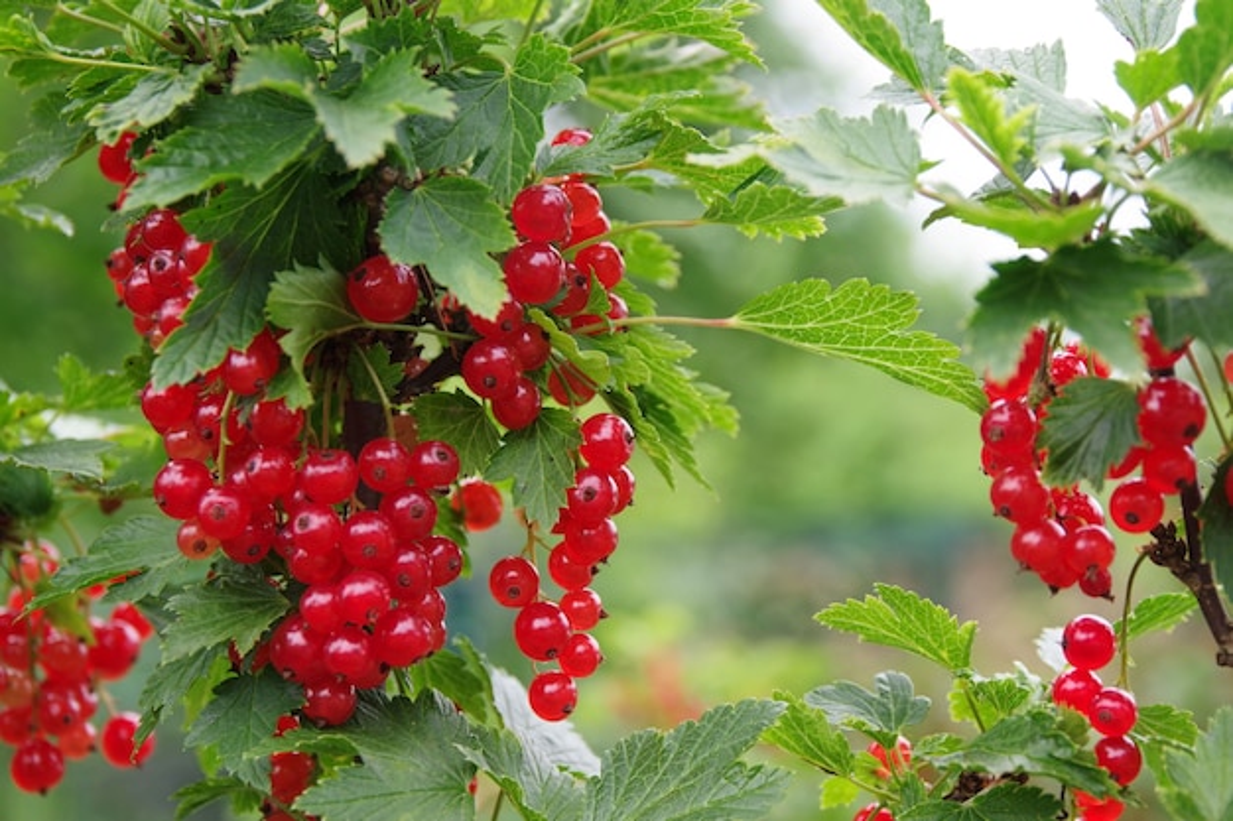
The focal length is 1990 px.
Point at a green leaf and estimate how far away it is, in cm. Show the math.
Position in the image: (863, 333)
Opposite edges: (759, 296), (977, 380)
Size in pixels = √((977 − 759)² + (380 − 296)²) = 234 px
True size ≈ 4.1 cm
Depth = focal length × true size ÷ size in pixels = 1990 × 4.1 ÷ 234 = 34.9 cm
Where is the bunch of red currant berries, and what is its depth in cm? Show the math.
Position in the image: (572, 568)
Opposite edges: (536, 713), (611, 414)
Size in pixels = √((611 − 536)² + (713 − 414)²) = 308 px
True size ≈ 5.2 cm
Depth = focal length × true size ÷ size in pixels = 1990 × 5.2 ÷ 308 = 33.6 cm
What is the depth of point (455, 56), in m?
0.335
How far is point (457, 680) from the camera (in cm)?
37.3
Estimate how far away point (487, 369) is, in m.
0.322
